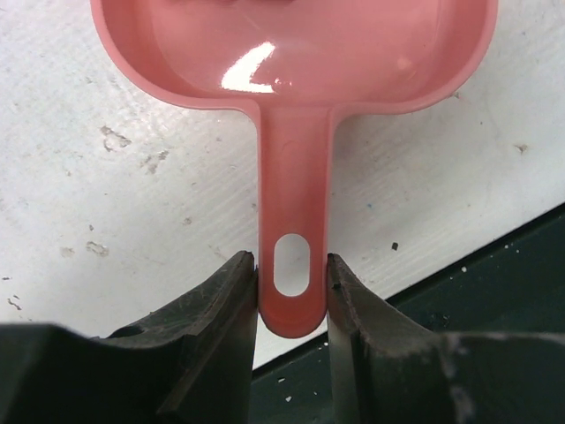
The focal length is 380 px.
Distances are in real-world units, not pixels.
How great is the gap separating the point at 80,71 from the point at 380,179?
14.8 cm

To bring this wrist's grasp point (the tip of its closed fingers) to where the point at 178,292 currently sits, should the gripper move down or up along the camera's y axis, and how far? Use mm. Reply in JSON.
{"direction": "down", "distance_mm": 26}

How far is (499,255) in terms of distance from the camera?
0.195m

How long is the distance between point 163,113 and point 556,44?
0.593 feet

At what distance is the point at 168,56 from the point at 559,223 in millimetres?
205

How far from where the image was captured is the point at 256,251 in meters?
0.202

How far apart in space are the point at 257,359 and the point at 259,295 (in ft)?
0.342

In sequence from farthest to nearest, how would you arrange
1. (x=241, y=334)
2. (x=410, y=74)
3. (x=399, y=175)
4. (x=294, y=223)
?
1. (x=399, y=175)
2. (x=410, y=74)
3. (x=294, y=223)
4. (x=241, y=334)

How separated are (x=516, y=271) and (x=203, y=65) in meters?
0.187

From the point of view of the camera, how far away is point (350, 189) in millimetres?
189

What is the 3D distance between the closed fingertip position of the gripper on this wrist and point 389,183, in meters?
0.071

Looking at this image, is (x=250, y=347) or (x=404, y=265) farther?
(x=404, y=265)

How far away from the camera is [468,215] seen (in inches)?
7.46

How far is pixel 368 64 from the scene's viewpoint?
16.0cm

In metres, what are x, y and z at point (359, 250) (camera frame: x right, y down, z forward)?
(0.041, 0.020, 0.199)

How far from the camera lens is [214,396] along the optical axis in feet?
0.243

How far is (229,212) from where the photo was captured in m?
0.196

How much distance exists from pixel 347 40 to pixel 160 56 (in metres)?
0.077

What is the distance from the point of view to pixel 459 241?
0.637ft

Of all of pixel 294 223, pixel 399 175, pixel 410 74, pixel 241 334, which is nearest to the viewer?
pixel 241 334

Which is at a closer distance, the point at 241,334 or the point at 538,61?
the point at 241,334

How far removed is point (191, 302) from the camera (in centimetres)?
9.4

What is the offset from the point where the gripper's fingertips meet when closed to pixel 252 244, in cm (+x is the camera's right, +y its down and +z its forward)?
(-1.9, -0.2, 5.2)

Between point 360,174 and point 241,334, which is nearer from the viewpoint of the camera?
point 241,334

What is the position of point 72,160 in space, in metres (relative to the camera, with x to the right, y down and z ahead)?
(-0.102, -0.025, 0.192)

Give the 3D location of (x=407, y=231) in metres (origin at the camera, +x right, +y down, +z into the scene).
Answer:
(0.065, 0.010, 0.194)

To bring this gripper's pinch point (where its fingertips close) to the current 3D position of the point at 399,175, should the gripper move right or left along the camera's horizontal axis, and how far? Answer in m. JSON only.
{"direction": "right", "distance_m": 0.054}
